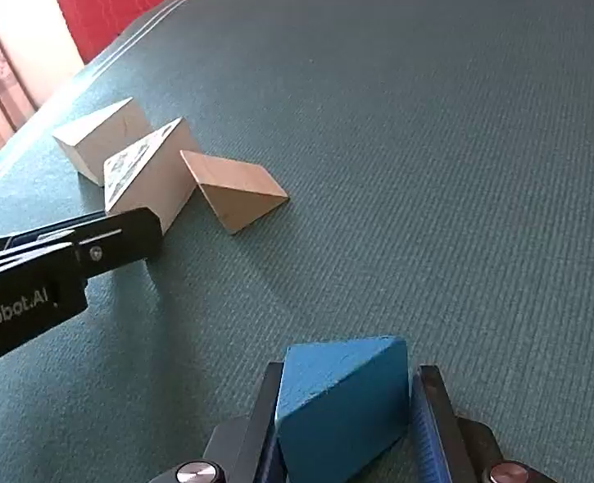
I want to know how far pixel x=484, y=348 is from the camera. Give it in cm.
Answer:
13.0 cm
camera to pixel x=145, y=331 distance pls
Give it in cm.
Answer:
17.7 cm
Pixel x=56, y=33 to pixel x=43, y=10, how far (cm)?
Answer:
9.7 cm
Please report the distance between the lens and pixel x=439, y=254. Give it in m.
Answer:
0.156 m
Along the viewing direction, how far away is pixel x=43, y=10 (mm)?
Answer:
1417 mm
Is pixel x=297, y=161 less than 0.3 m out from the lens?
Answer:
Yes
